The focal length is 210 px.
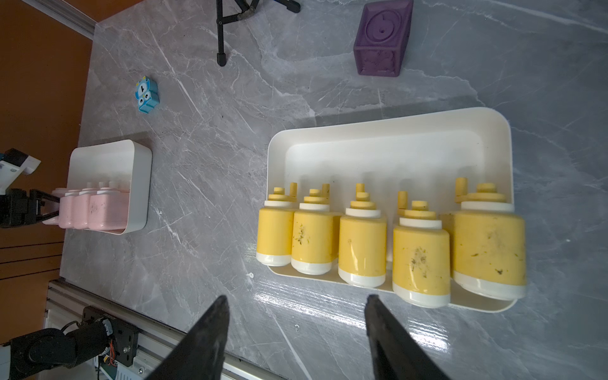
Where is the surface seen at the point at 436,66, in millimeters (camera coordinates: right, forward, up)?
(177, 271, 142)

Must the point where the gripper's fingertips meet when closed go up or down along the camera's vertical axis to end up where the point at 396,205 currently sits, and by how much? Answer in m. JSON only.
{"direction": "up", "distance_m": 0.026}

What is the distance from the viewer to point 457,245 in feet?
0.610

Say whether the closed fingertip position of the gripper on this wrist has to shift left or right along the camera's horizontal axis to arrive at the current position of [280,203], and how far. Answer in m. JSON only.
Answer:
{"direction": "left", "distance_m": 0.021}

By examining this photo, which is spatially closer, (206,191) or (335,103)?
(335,103)

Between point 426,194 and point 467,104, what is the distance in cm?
11.1

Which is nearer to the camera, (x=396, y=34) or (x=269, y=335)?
(x=396, y=34)

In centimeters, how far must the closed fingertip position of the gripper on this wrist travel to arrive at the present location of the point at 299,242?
13.4

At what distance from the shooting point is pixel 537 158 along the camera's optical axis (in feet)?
0.738

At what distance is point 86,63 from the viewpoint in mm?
675

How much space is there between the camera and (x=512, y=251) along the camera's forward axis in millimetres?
160

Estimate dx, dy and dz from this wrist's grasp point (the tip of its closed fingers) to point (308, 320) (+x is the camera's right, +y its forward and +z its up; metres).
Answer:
(0.016, 0.211, -0.130)

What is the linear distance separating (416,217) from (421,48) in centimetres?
21.9

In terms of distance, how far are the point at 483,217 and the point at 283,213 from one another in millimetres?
182

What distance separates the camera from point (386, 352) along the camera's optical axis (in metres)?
0.075

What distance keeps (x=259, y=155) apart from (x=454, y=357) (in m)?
0.355

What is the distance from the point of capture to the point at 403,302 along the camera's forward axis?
261mm

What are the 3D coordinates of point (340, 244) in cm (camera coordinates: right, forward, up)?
(4.4, 21.9, -5.7)

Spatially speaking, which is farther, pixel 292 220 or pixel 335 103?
pixel 335 103

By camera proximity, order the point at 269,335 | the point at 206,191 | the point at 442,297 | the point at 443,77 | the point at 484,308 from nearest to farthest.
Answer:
the point at 442,297
the point at 484,308
the point at 443,77
the point at 269,335
the point at 206,191

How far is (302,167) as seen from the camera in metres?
0.329

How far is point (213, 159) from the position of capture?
406 millimetres

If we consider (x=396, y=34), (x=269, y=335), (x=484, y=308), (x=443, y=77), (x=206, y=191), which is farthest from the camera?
(x=206, y=191)

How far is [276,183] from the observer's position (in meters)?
0.322

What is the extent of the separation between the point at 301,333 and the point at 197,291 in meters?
0.210

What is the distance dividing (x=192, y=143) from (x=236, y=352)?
1.191 feet

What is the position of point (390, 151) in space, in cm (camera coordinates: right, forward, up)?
(12.3, 28.0, 4.1)
